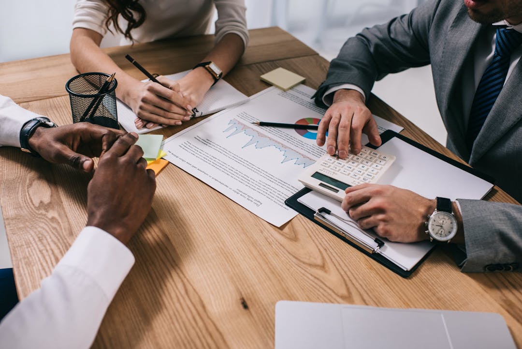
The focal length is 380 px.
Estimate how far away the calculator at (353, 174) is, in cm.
79.8
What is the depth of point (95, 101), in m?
0.848
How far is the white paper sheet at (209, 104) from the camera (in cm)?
103.2
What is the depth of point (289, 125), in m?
0.960
